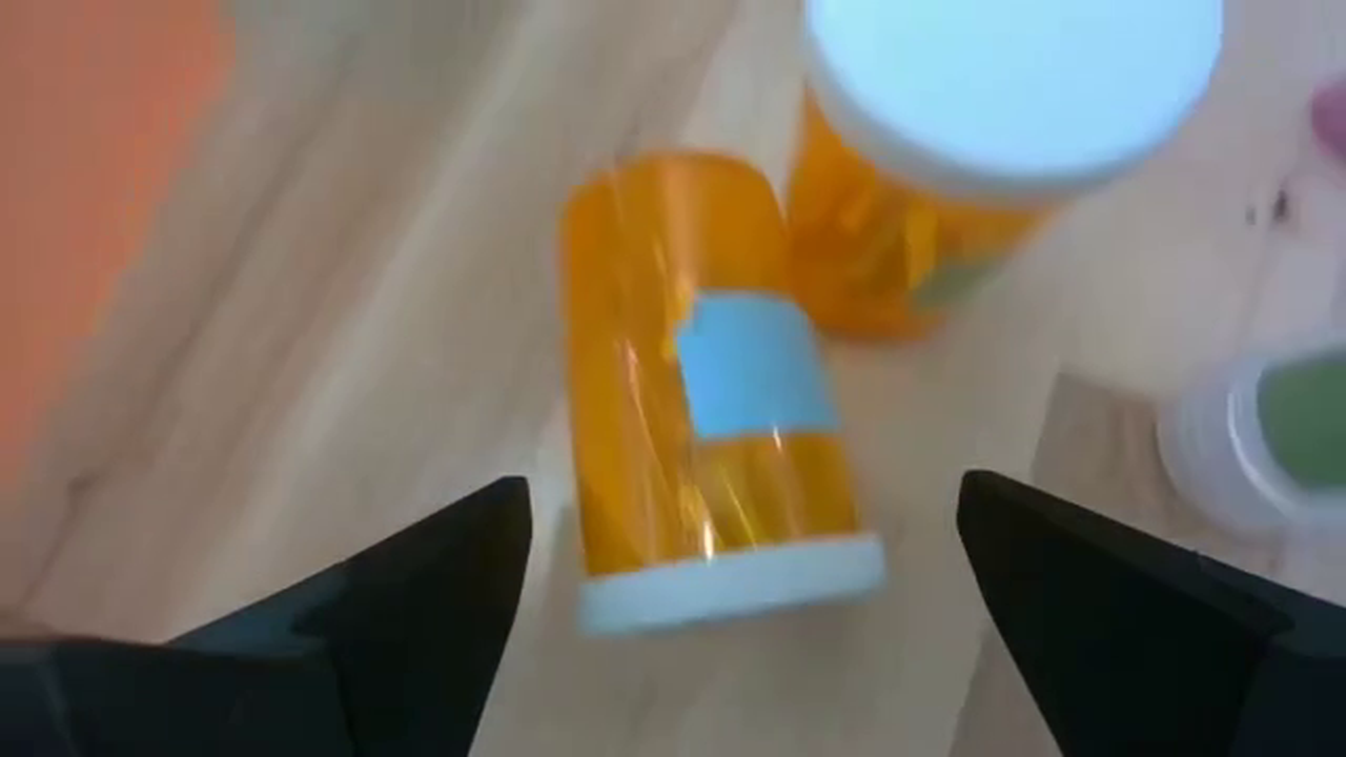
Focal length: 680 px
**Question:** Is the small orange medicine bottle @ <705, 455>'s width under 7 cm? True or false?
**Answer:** true

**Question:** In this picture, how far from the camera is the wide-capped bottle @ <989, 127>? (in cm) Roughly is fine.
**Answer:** 7 cm

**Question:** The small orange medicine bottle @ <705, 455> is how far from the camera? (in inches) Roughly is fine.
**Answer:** 3 in

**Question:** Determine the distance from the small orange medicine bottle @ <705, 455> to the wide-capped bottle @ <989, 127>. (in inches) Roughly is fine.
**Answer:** 2 in

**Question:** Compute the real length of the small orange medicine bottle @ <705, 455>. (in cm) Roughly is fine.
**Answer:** 7 cm

